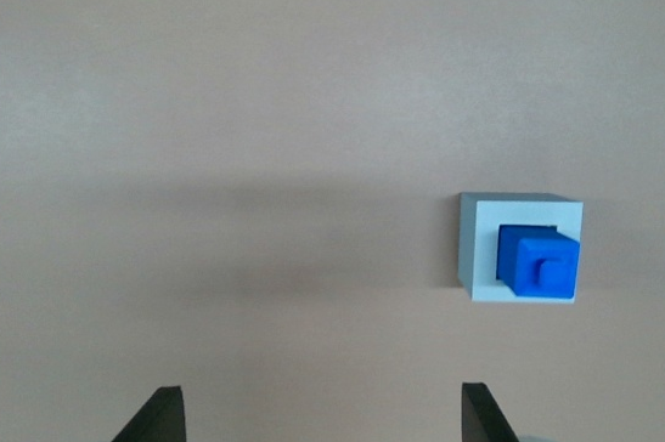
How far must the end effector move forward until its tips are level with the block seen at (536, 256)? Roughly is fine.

20 centimeters.

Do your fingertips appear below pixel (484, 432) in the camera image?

No.

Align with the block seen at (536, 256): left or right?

Right.

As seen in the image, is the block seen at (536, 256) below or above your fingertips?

Above.

